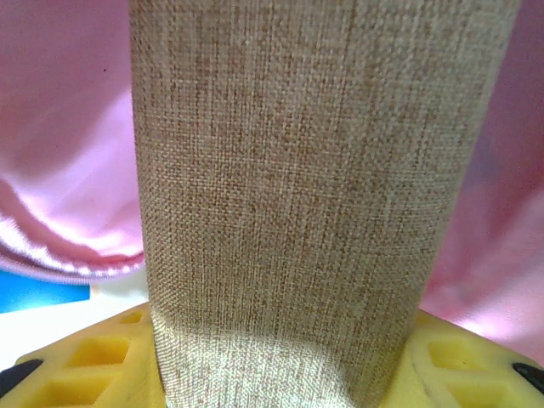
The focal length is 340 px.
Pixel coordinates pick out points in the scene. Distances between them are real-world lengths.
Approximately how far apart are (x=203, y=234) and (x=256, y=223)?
0.01 metres

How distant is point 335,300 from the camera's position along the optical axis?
0.06 m

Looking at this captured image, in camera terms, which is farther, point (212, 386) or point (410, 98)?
point (212, 386)

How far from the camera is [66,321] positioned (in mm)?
666

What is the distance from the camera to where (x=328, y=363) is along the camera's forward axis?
0.07 metres

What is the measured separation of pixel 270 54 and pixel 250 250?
3.4cm

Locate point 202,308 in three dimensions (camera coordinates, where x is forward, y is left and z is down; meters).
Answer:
(0.067, 0.014, 0.021)

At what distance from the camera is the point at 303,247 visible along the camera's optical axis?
61 mm

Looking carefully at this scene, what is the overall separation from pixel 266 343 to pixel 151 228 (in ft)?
0.11

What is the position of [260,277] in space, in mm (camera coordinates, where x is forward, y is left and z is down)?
(64, 2, 14)

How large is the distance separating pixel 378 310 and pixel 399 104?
1.53 inches

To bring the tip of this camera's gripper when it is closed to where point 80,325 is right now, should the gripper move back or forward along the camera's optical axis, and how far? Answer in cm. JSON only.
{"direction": "forward", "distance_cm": 58.5}

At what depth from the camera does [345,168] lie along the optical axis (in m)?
0.06

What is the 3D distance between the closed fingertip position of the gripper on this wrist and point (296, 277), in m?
0.04

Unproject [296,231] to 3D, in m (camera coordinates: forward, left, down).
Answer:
(0.060, -0.005, 0.005)

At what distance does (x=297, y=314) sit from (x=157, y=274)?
0.095ft

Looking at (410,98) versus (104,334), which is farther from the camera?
(104,334)

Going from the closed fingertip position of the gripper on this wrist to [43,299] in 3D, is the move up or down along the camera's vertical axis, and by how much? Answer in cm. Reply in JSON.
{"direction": "down", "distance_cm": 15.2}

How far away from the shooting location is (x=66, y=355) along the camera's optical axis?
6.4 centimetres

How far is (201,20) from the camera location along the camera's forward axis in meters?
0.05

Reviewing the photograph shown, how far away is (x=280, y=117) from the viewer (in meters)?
0.05

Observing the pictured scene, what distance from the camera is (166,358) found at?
6.4 cm

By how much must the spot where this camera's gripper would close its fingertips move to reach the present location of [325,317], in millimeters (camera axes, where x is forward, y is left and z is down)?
(-28, -10, -11)

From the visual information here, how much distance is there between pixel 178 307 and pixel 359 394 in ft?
0.15
